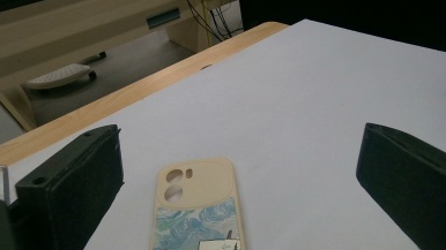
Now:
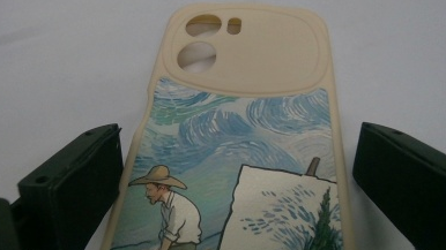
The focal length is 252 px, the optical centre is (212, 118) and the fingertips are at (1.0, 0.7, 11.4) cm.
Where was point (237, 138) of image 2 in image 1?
[196, 229]
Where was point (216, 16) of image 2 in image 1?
[180, 169]
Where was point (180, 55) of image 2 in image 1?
[165, 194]
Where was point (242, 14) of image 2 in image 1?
[192, 166]
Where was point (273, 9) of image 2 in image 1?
[206, 160]
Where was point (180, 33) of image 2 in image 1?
[164, 182]
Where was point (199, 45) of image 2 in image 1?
[173, 187]
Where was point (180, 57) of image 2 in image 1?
[165, 195]
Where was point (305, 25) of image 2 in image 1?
[222, 166]
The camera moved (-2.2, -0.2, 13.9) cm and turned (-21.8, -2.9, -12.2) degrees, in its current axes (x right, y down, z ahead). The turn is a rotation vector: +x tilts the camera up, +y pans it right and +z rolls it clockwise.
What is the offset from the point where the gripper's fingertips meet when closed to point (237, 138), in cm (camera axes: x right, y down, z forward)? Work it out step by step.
Same point in image 1: (196, 229)
Lens distortion: small
With the camera's turn undone = (196, 229) rotated by (21.8, 2.9, 12.2) degrees = (198, 123)
Parallax in x = 198 - 237 = -39 px
Pixels from centre = 198 - 212 = -14 px
Depth = (focal length * move right - pixels from centre * move ahead) / parallax = (252 * (-2.2) - (-14) * 13.9) / (-39) = (-554.4 - (-194.6)) / (-39) = -359.8 / (-39) = 9.2 cm
Right of the camera = (x - centre x) * depth / focal length = (237 - 212) * 9.2 / 252 = 0.9 cm
Down from the camera = (y - centre y) * depth / focal length = (138 - 118) * 9.2 / 252 = 0.7 cm
Offset = (right, down, depth) - fingertips = (0.9, 0.7, 9.2) - (1.0, 0.7, 11.4) = (-0.1, 0.0, -2.2) cm
Between the fingers? yes
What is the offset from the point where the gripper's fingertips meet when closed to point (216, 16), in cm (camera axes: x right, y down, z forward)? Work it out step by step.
Same point in image 1: (180, 169)
Lens distortion: small
With the camera's turn undone = (180, 169) rotated by (21.8, 2.9, 12.2) degrees = (193, 66)
Parallax in y = 66 - 16 = 50 px
Pixels from centre = 66 - 118 = -52 px
Depth = (focal length * move down - pixels from centre * move ahead) / parallax = (252 * (-0.2) - (-52) * 13.9) / 50 = (-50.4 - (-722.8)) / 50 = 672.4 / 50 = 13.4 cm
Right of the camera = (x - centre x) * depth / focal length = (216 - 212) * 13.4 / 252 = 0.2 cm
Down from the camera = (y - centre y) * depth / focal length = (16 - 118) * 13.4 / 252 = -5.4 cm
Offset = (right, down, depth) - fingertips = (0.2, -5.4, 13.4) - (1.0, 0.7, 11.4) = (-0.8, -6.1, 2.0) cm
Between the fingers? no
